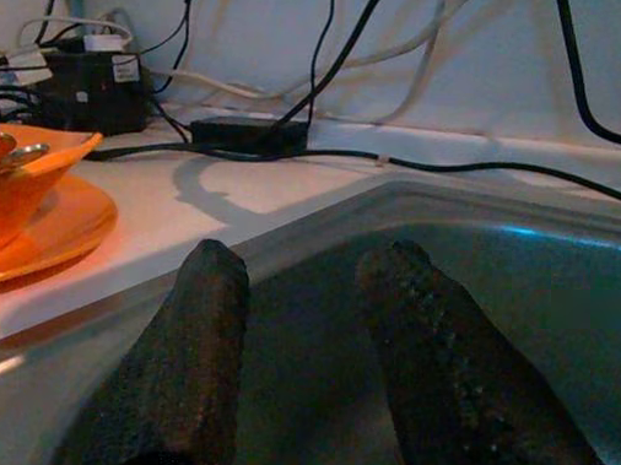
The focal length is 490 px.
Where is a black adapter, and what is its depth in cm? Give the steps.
Pixel: (231, 133)
Endpoints: (246, 154), (249, 118)
Size in the image = √((249 - 246)² + (154 - 118)²) = 36 px
True size ≈ 3.9 cm
Depth = focal length × true size / size in the image = 490 × 3.9 / 36 = 53.1 cm
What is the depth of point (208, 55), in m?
0.60
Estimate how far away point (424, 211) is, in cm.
35.8
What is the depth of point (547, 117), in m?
0.38
